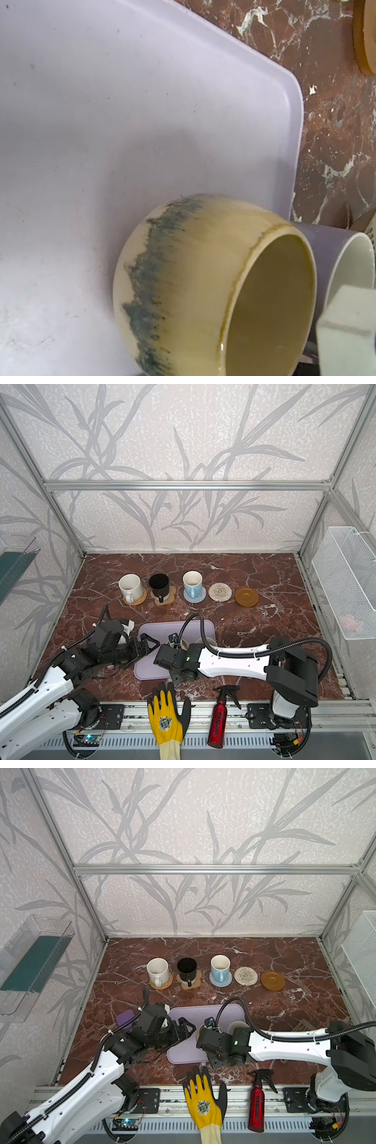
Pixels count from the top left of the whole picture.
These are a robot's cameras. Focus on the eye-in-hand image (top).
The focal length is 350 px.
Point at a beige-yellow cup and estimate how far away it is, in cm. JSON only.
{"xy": [192, 293], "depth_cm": 14.4}
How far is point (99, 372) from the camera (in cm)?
20.9
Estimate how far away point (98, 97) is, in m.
0.184
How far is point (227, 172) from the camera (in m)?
0.267
